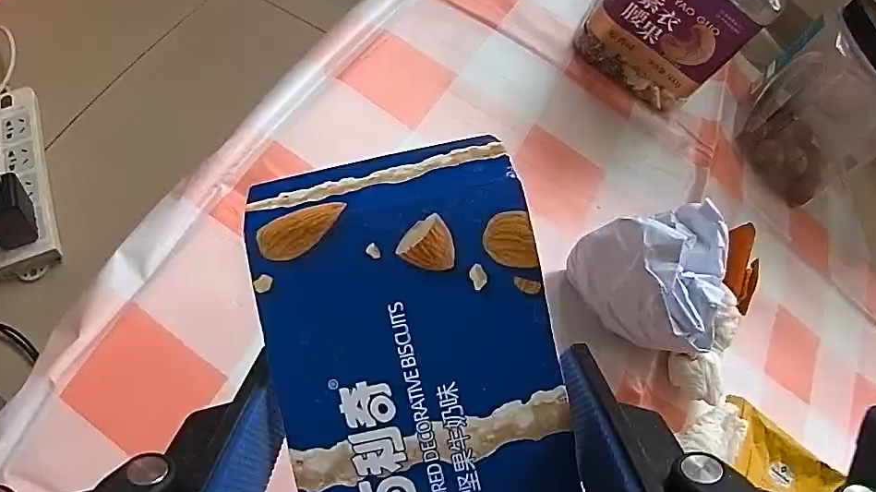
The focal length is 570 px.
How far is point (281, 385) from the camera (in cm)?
10.0
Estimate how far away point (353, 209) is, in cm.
10.7
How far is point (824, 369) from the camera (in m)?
0.336
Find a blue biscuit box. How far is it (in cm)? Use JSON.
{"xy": [414, 347], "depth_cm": 10.2}
